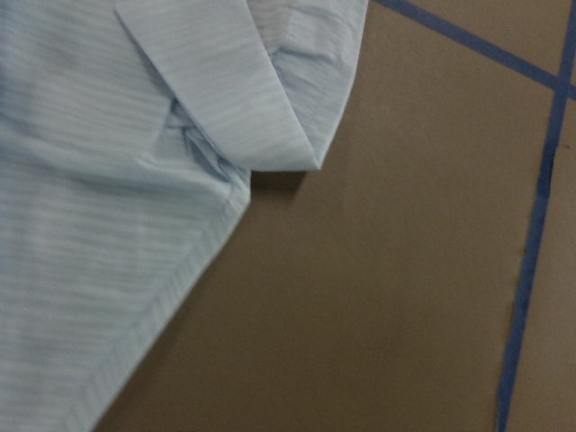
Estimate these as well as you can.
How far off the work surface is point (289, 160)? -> ~16 millimeters
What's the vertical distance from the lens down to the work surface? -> ~198 millimeters
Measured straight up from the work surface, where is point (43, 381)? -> ~0 millimeters
